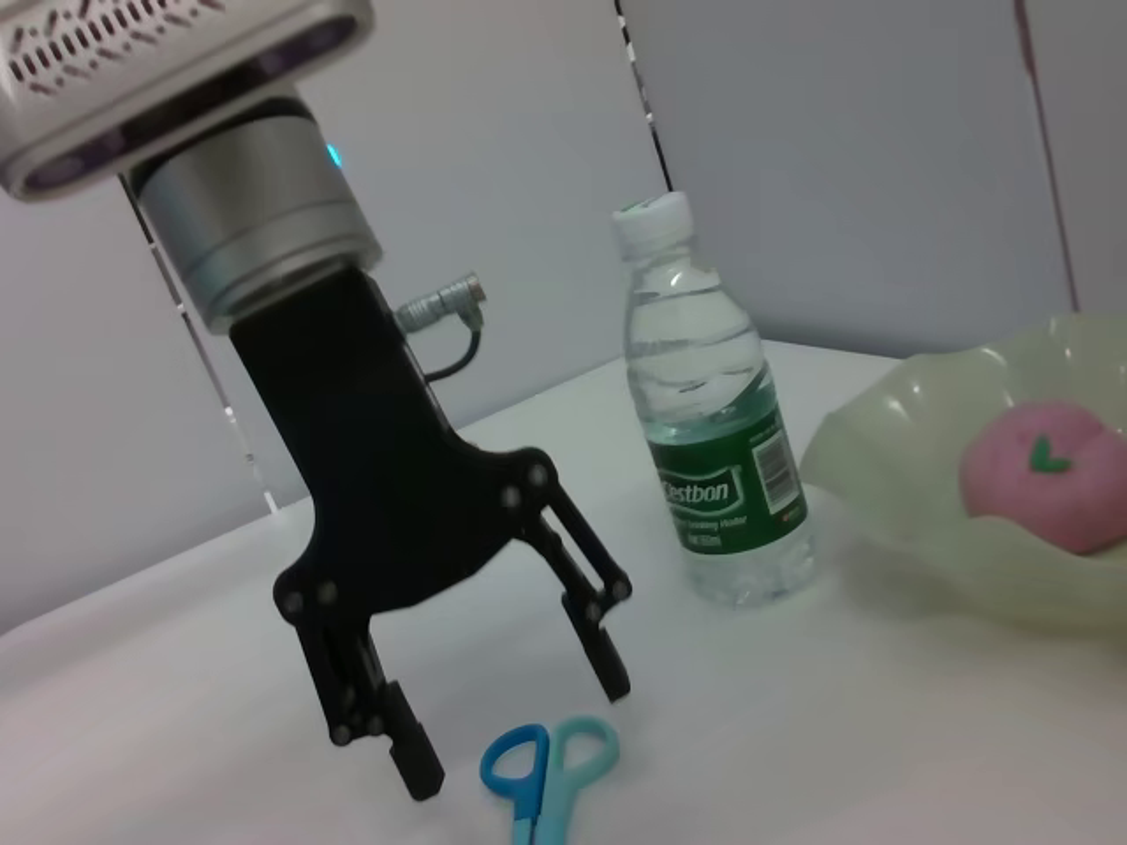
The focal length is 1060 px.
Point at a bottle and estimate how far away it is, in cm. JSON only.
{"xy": [714, 432], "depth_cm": 43.6}
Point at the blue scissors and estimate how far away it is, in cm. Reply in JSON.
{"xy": [541, 771], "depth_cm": 39.3}
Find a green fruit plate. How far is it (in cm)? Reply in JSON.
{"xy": [916, 477], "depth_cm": 48.2}
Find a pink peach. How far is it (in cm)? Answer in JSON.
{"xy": [1048, 472], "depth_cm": 41.5}
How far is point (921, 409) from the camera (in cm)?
50.0
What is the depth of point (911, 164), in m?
0.634
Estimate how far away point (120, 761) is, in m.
0.515
